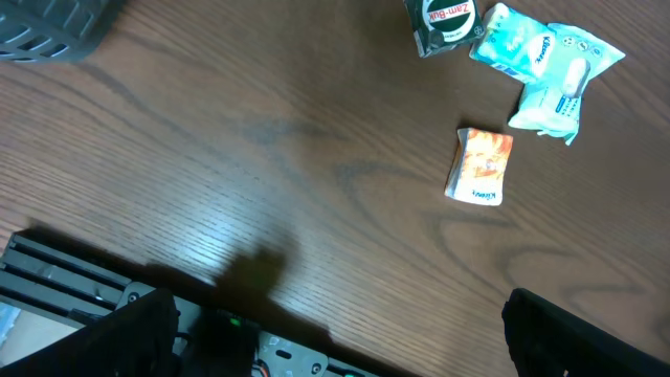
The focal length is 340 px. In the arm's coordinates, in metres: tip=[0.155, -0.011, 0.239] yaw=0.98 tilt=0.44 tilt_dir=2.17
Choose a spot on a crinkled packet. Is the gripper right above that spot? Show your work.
Crinkled packet: pixel (485, 148)
Going straight down, the gripper lands at: (293, 209)
Offset right in the image ≈ 0.187 m
Offset up in the image ≈ 0.063 m
Image right, in the arm's axes = (cos(yaw), sin(yaw)) = (cos(0.98), sin(0.98)) = (0.557, 0.830)
Image up, in the arm's axes = (-sin(yaw), cos(yaw)) = (-0.830, 0.557)
Move = offset right × image right + offset up × image up = 0.187 × (0.557, 0.830) + 0.063 × (-0.830, 0.557) = (0.052, 0.190) m
Target = tip + move = (0.155, -0.011) + (0.052, 0.190) = (0.207, 0.179) m
Length of the move = √(0.052² + 0.190²) = 0.197 m
Lined up (within 0.02 m)? 0.197 ≥ 0.02, so no
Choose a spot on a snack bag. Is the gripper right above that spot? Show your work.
Snack bag: pixel (515, 46)
Going straight down, the gripper lands at: (293, 209)
Offset right in the image ≈ 0.218 m
Offset up in the image ≈ 0.165 m
Image right, in the arm's axes = (cos(yaw), sin(yaw)) = (cos(0.98), sin(0.98)) = (0.557, 0.830)
Image up, in the arm's axes = (-sin(yaw), cos(yaw)) = (-0.830, 0.557)
Move = offset right × image right + offset up × image up = 0.218 × (0.557, 0.830) + 0.165 × (-0.830, 0.557) = (-0.016, 0.273) m
Target = tip + move = (0.155, -0.011) + (-0.016, 0.273) = (0.139, 0.262) m
Length of the move = √((-0.016)² + 0.273²) = 0.273 m
Lined up (within 0.02 m)? 0.273 ≥ 0.02, so no
